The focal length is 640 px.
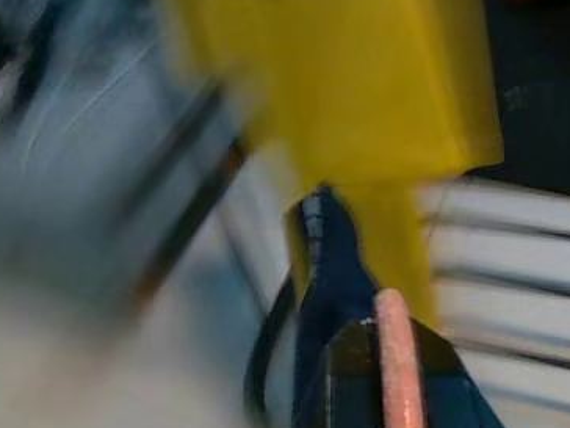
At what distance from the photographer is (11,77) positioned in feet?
3.255

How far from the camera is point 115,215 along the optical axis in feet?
2.959

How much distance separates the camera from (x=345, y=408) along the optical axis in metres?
0.072

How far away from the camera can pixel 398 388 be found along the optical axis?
74 mm

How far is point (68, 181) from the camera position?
2.811 feet

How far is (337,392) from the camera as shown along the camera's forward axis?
0.074 metres

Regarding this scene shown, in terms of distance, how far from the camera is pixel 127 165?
89.3 centimetres
